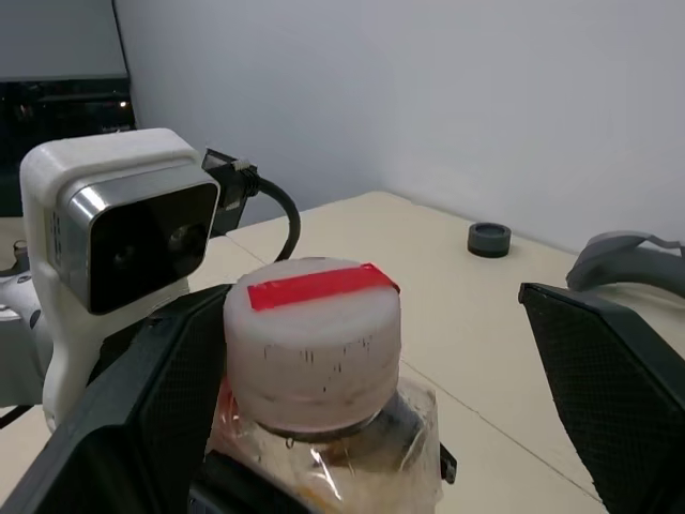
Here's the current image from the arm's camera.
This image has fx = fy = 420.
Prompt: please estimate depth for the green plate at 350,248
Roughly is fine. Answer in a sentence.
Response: I can't find the green plate in this picture.

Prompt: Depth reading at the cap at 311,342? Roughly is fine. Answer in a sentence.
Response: Measured from the camera, the cap at 311,342 is 9 centimeters away.

